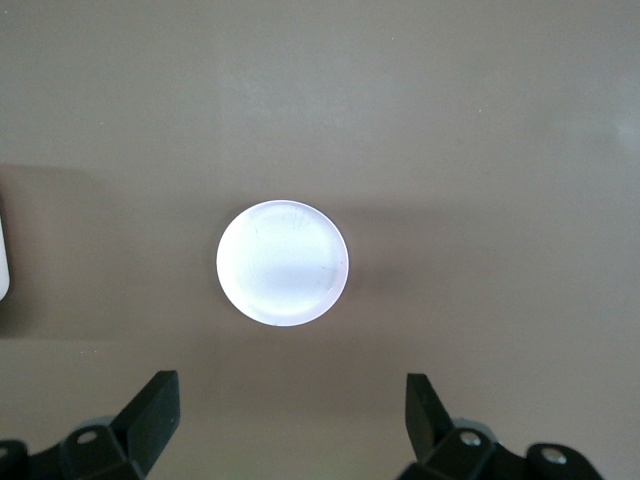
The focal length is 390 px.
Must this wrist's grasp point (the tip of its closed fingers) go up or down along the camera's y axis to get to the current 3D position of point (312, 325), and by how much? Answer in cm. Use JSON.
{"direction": "down", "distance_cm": 6.6}

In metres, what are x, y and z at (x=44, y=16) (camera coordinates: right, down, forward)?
(-0.350, -0.284, 0.484)

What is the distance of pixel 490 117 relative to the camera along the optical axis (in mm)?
520

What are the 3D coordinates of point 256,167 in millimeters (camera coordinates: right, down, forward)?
(-90, -102, 530)

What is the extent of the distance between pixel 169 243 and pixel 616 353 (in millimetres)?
705

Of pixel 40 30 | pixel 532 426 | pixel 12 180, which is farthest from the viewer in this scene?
pixel 532 426

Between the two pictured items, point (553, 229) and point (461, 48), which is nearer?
point (461, 48)

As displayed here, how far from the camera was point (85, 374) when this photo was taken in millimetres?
599

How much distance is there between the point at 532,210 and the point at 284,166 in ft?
1.172

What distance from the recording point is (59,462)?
0.097m

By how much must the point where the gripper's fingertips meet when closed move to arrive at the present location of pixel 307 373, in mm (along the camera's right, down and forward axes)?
(-13, 145, 439)

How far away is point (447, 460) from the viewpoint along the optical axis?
9.5cm

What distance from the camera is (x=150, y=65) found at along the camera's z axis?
49.9 cm

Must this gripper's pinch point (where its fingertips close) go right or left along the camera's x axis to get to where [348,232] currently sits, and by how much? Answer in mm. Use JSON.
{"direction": "right", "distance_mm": 48}

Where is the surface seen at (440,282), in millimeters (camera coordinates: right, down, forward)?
(175, 60, 572)

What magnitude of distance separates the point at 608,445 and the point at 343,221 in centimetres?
58.5

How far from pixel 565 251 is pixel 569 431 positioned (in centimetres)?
31.1

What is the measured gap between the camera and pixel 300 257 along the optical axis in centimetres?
55.8

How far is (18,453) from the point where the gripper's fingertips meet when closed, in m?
0.094

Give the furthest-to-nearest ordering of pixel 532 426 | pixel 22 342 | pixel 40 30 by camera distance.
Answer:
pixel 532 426 → pixel 22 342 → pixel 40 30

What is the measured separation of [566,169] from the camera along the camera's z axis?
53.7 centimetres

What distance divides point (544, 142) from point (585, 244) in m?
0.165

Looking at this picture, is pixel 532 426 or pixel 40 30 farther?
pixel 532 426

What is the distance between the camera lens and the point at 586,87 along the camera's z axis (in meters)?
0.512

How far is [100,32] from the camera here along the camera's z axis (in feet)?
1.604

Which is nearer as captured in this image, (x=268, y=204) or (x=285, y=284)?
(x=268, y=204)

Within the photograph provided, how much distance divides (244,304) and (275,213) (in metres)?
0.141
